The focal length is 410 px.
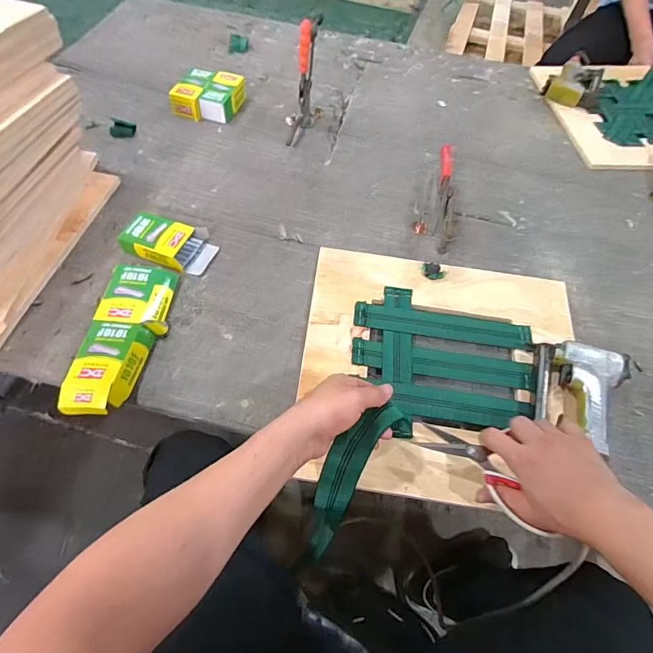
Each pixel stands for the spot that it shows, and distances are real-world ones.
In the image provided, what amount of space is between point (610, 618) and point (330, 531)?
0.420 m

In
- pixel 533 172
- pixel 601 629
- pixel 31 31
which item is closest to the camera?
pixel 601 629

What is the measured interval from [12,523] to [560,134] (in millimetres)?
1604

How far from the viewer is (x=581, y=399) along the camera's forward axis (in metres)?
0.588

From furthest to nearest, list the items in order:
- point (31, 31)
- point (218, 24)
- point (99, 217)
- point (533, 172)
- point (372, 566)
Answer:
1. point (218, 24)
2. point (372, 566)
3. point (533, 172)
4. point (99, 217)
5. point (31, 31)

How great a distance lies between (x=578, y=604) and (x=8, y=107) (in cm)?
97.4

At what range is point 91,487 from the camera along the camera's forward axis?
1.017m

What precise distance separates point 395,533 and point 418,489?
516 mm

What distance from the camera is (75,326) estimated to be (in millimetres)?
645

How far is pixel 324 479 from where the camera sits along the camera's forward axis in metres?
0.528

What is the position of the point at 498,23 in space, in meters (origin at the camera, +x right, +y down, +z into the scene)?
(0.907, -1.593, 2.137)

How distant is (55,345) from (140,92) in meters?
0.706

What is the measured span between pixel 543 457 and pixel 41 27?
0.890 m

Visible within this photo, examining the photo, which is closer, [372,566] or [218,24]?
[372,566]

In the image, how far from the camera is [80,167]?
0.764 meters

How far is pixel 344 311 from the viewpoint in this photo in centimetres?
66.6

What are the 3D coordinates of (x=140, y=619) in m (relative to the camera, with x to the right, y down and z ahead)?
(-0.129, 0.204, 0.283)

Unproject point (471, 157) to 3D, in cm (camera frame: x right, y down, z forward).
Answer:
(33.1, -38.6, 92.6)

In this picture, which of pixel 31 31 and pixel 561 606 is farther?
pixel 31 31

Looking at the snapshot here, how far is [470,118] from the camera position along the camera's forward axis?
1005 mm

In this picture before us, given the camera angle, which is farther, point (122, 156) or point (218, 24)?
point (218, 24)

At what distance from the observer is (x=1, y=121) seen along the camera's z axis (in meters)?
0.562

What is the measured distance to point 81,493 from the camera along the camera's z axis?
1.007 metres
